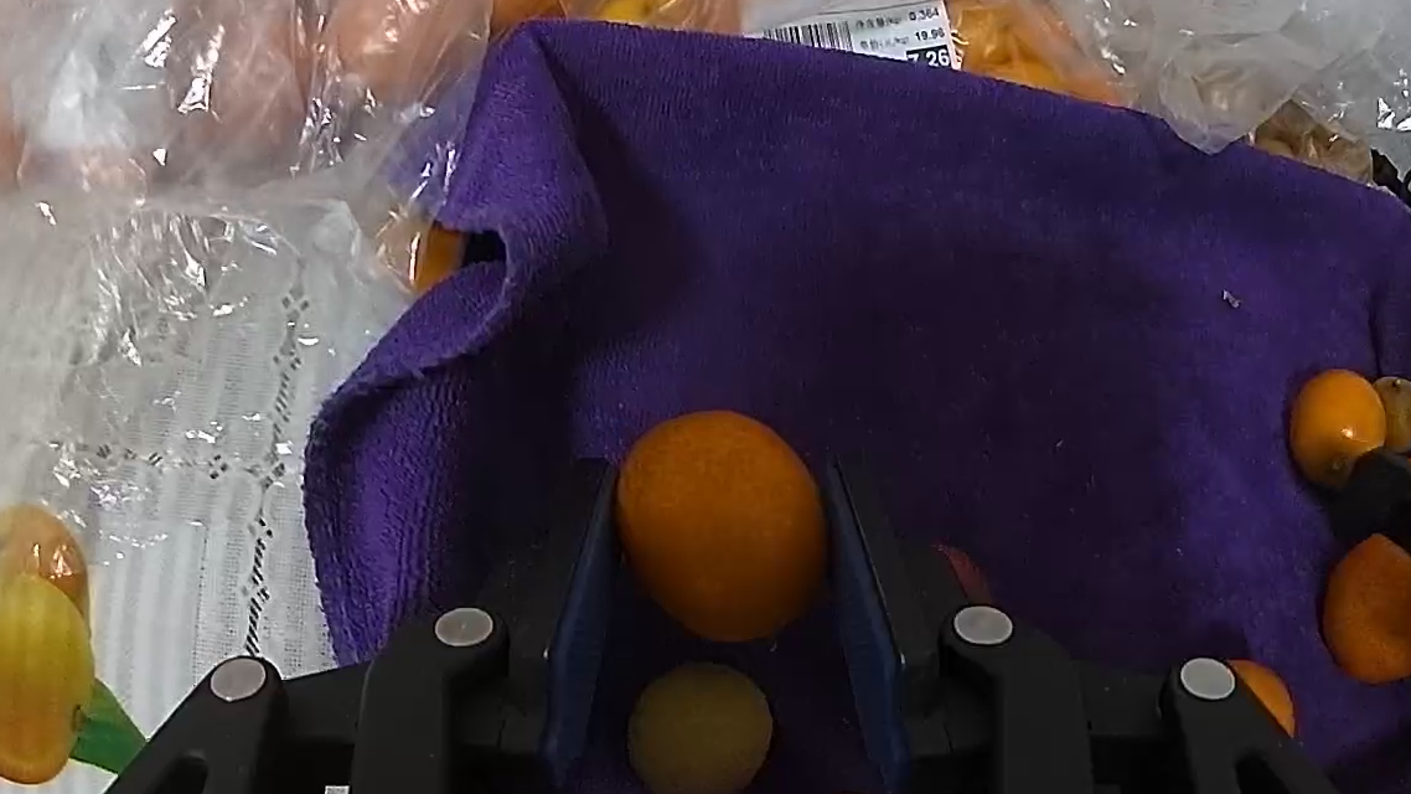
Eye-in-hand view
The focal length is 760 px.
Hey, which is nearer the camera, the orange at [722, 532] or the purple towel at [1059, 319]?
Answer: the orange
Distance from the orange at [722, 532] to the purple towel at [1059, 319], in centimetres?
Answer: about 12.3 centimetres
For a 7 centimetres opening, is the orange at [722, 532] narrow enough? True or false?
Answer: true
